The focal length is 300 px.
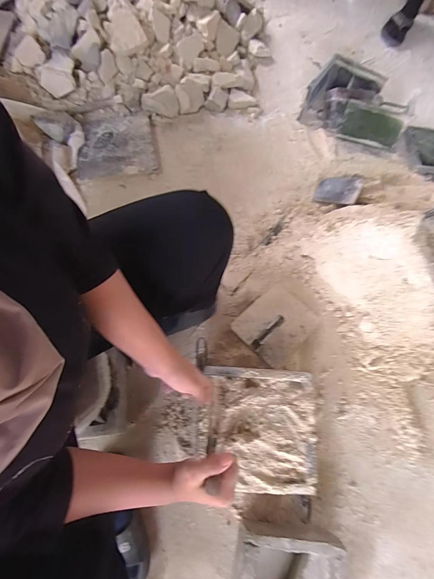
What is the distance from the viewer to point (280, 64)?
122.0 centimetres

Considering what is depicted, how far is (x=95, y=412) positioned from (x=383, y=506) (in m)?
0.681

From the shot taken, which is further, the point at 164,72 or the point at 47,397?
the point at 164,72

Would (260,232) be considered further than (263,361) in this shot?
Yes

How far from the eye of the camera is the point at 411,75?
130.9 centimetres

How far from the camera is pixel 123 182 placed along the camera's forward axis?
0.942 meters

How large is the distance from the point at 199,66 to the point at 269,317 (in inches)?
35.71

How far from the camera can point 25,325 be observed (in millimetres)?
196

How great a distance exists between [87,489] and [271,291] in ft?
2.076

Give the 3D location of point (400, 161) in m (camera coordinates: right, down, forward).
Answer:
(0.622, -0.416, 1.058)

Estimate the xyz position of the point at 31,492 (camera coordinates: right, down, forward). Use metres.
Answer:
(-0.188, 0.209, 0.278)

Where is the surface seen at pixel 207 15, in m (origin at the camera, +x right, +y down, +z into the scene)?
(-0.030, -0.912, 1.122)

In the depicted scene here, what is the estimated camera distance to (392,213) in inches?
29.49

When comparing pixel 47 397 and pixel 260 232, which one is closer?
pixel 47 397

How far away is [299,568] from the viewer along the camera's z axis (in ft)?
1.688

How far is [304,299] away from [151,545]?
699mm

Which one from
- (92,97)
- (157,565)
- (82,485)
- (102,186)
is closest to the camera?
(82,485)

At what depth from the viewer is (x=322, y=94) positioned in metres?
1.166

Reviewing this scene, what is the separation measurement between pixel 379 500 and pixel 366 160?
1.013m

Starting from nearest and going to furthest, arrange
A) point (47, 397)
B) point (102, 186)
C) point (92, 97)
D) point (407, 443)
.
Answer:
point (47, 397) → point (407, 443) → point (102, 186) → point (92, 97)

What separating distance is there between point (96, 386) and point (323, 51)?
4.738 feet

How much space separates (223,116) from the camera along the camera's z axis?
1101 mm

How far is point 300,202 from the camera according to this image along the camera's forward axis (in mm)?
961
